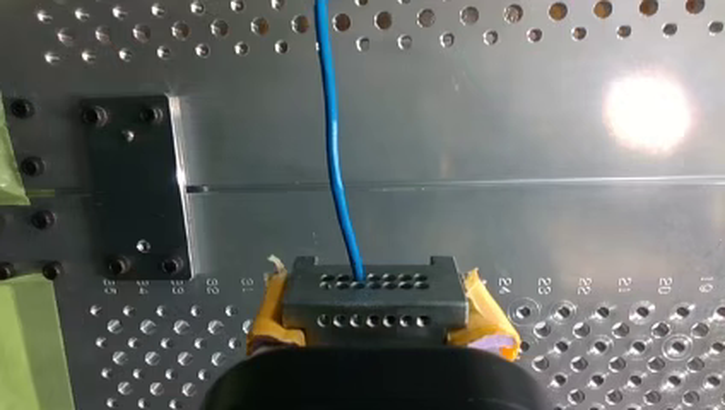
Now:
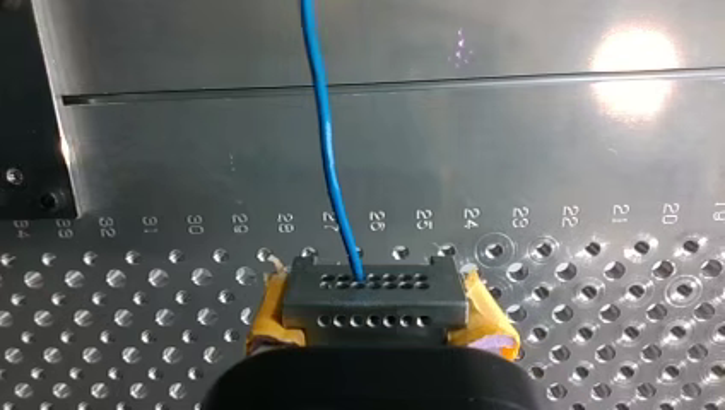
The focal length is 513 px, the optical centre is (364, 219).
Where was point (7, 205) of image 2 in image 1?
[135, 268]
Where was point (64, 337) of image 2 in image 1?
[168, 374]
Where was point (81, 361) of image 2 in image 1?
[180, 394]
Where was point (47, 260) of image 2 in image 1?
[160, 311]
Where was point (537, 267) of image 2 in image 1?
[558, 326]
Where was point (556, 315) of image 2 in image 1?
[573, 365]
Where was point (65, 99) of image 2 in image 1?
[188, 189]
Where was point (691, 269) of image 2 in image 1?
[683, 329]
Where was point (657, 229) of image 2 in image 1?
[655, 298]
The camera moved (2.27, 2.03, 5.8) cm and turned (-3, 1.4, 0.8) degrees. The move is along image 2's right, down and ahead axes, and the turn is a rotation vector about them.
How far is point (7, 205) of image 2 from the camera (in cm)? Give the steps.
Match in image 1: (135, 268)
Lens distortion: small
Without the rotation = (135, 268) rotated by (3, -1.4, -0.8) degrees = (121, 245)
Disparity in x = 121 - 7 = 114 px
Pixels from centre = 121 - 364 = -243 px
Depth = (focal length * move right - pixels from centre * move ahead) / disparity = (513 * 2.27 - (-243) * 5.8) / 114 = (1164.51 - (-1409.4)) / 114 = 2573.91 / 114 = 22.6 cm
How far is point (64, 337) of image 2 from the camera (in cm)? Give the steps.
Match in image 1: (168, 374)
Lens distortion: small
Without the rotation = (168, 374) rotated by (3, -1.4, -0.8) degrees = (158, 349)
Disparity in x = 158 - 64 = 94 px
Pixels from centre = 158 - 364 = -206 px
Depth = (focal length * move right - pixels from centre * move ahead) / disparity = (513 * 2.27 - (-206) * 5.8) / 94 = (1164.51 - (-1194.8)) / 94 = 2359.31 / 94 = 25.1 cm
